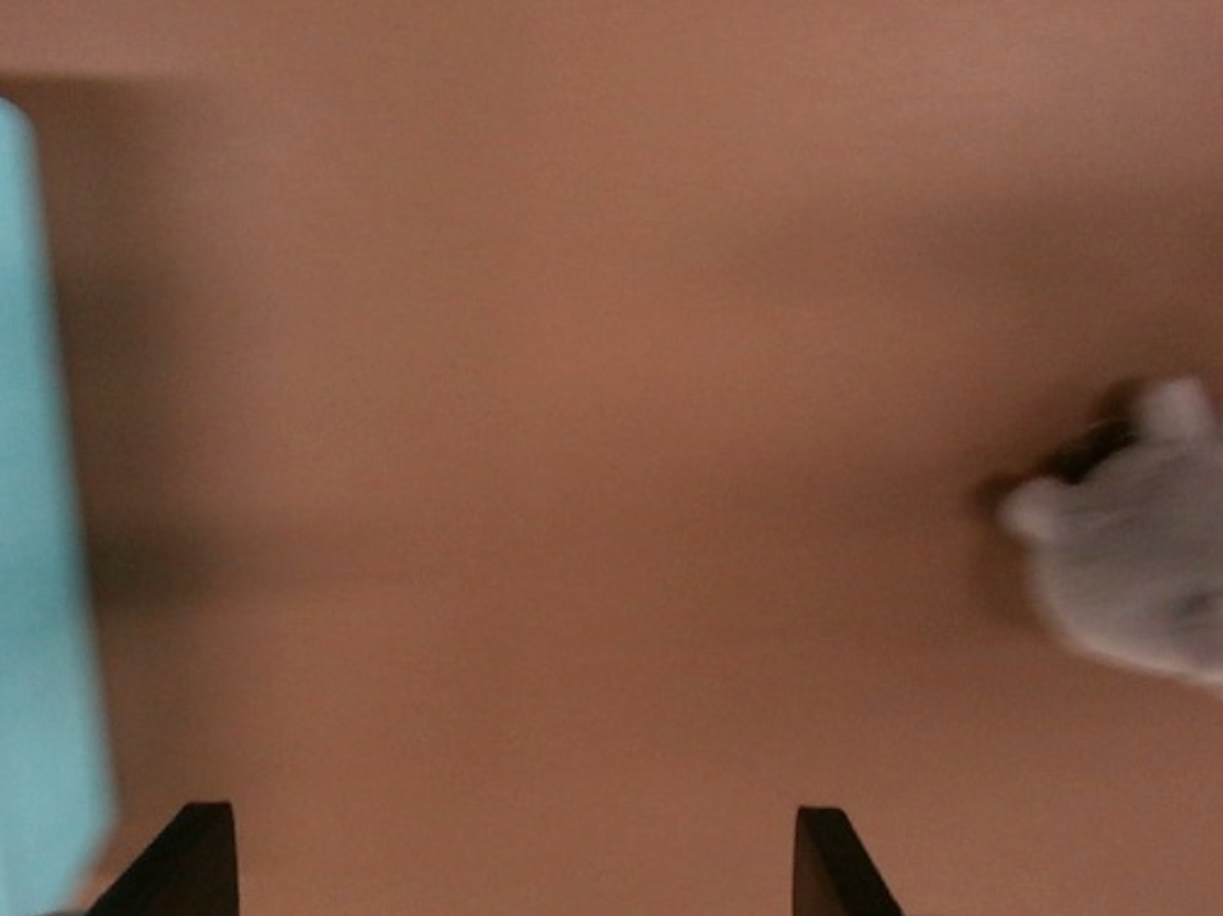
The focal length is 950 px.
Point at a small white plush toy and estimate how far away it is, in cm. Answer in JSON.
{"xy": [1165, 563], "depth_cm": 34.5}
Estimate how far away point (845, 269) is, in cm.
35.4
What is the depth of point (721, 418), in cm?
37.0
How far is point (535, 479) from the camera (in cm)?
37.4
